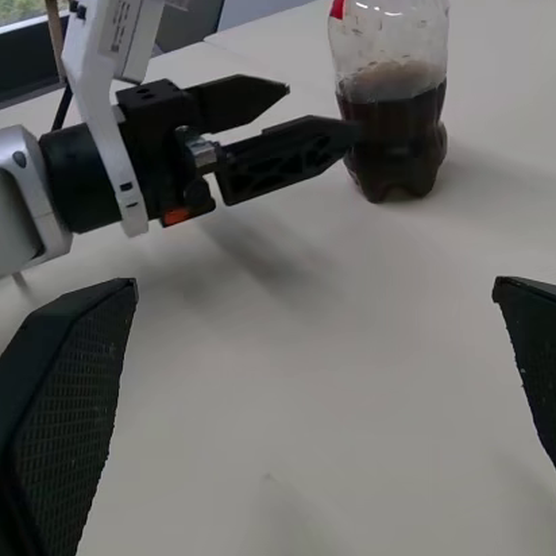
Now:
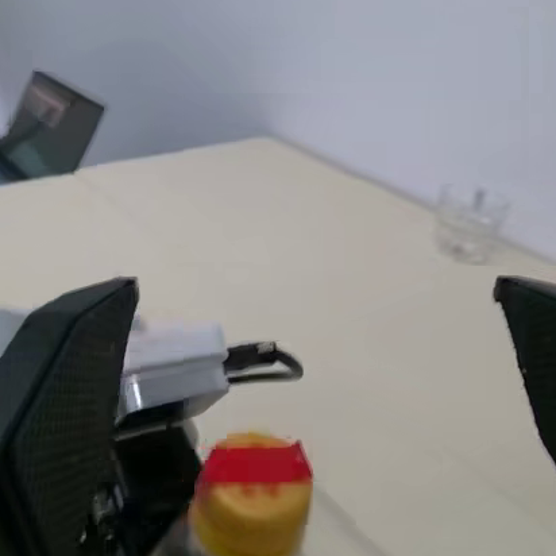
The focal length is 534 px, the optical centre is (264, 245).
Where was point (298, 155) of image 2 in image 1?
out of view
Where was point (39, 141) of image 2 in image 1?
[175, 29]
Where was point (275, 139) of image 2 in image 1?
out of view
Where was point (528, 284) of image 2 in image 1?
on the gripper
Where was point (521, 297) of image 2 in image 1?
on the gripper
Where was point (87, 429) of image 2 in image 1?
on the gripper
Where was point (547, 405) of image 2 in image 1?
on the gripper
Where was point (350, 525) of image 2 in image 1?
out of view
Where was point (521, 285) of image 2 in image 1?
on the gripper
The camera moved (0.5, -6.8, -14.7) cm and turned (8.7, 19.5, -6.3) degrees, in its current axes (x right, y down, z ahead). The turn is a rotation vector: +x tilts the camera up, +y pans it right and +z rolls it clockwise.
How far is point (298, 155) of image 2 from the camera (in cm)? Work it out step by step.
In image 1: out of view, so can't triangulate
Depth by eye: about 91.4 cm
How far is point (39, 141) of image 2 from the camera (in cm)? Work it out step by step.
In image 1: (175, 29)
Lens distortion: small
Corrected for the turn = (175, 29) rotated by (-8.7, -19.5, 6.3) degrees = (2, 81)
Parallax in y = 81 - 141 = -60 px
Pixels from centre = 81 - 245 = -164 px
Depth = (focal length * move down - pixels from centre * move ahead) / parallax = (534 * (-6.8) - (-164) * (-14.7)) / (-60) = (-3631.2 - 2410.8) / (-60) = -6042 / (-60) = 100.7 cm
